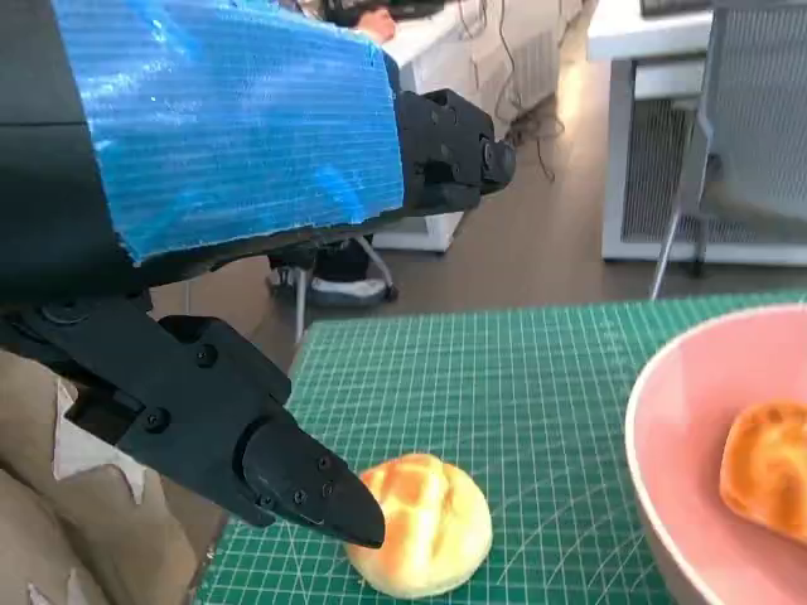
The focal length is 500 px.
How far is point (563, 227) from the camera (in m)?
1.84
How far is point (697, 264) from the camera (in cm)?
152.4
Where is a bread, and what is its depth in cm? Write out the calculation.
Location: (763, 469)
Opposite edges: (763, 405), (763, 524)
Size in pixels = 524 − 405 = 119 px
True size ≈ 5.3 cm
Distance = focal length × true size ÷ size in pixels = 500 × 5.3 ÷ 119 = 22.3 cm
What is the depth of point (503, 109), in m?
2.19
